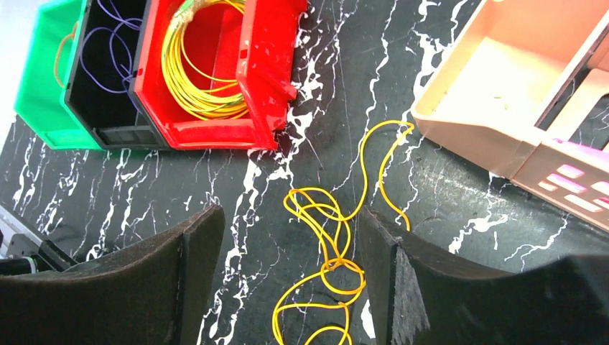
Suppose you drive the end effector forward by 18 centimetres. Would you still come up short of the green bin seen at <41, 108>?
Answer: Yes.
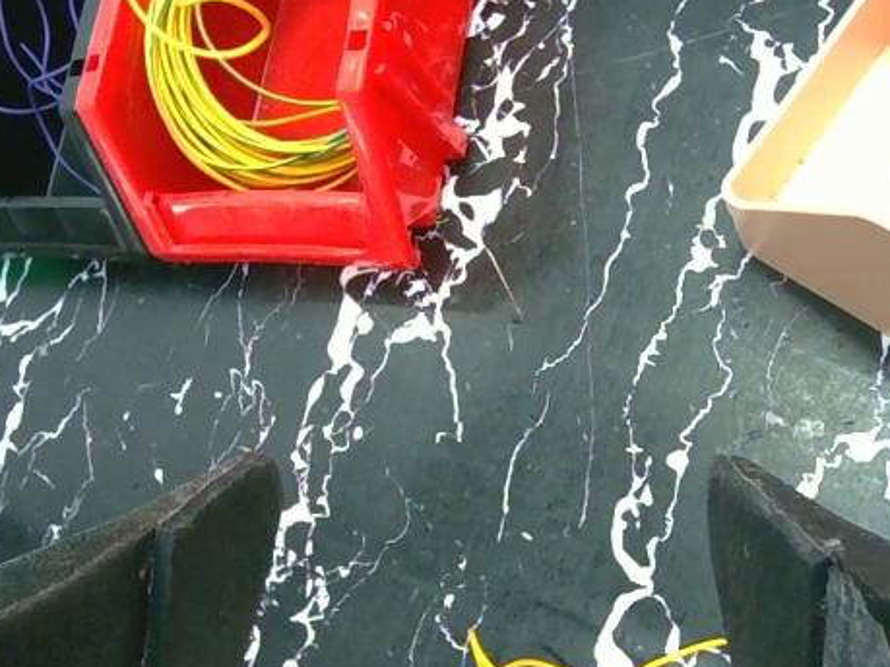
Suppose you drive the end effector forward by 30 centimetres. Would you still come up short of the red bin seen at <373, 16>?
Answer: No.
